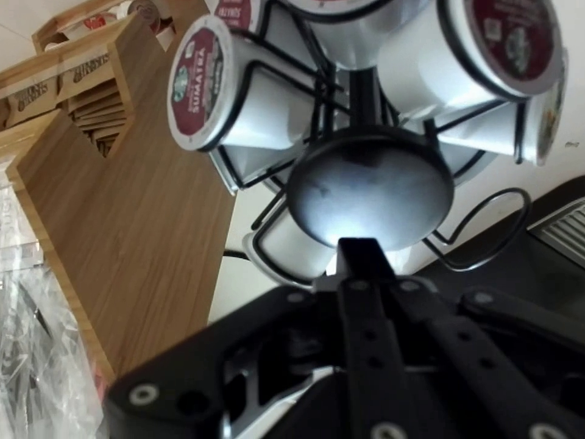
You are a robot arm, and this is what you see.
> camera distance: point (208,334) less than point (512,141)? Answer in JSON.
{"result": true}
> depth of point (57,414)
Give it in centimetres. Answer in JSON.
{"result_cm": 25.4}
> Camera distance of point (340,227)? Give it in centimetres. Answer in JSON.
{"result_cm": 18.8}
> Is the distance from the camera to point (4,305) smaller than the distance from the camera to point (254,327)? Answer in JSON.
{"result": false}
> How far away from the viewer does point (64,396) sit? Give it in centimetres. Answer in JSON.
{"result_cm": 25.2}
> Tell me how far it is between point (208,334) and point (57,414). Give it in centimetres. Answer in JSON.
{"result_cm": 21.0}
